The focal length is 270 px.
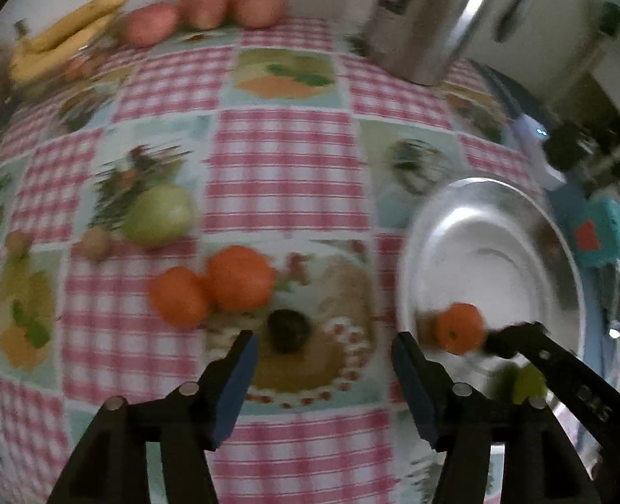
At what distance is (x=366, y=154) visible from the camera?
216 millimetres

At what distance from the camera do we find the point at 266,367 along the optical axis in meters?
0.154

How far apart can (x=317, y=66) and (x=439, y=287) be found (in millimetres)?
255

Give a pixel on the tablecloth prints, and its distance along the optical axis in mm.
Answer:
(282, 74), 236 mm

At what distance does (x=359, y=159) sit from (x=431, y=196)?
0.228 ft

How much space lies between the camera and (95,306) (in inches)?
5.78

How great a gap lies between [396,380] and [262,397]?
8.8cm

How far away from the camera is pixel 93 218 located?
6.53 inches

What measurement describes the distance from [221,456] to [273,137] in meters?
0.234

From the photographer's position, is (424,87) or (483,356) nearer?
(483,356)

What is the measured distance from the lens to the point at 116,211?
6.73 inches

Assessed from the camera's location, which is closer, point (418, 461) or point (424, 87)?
point (418, 461)

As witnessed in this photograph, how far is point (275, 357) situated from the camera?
0.514ft

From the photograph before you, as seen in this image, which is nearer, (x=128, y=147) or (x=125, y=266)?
(x=125, y=266)

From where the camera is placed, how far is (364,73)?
0.844ft

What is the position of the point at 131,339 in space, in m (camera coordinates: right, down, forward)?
(-0.118, 0.056, 0.145)

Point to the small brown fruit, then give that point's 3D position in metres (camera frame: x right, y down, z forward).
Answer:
[93,243], at (-0.147, -0.007, 0.143)

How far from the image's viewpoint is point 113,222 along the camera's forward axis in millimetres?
168

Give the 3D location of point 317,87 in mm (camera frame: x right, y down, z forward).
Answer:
(5, -163, 236)
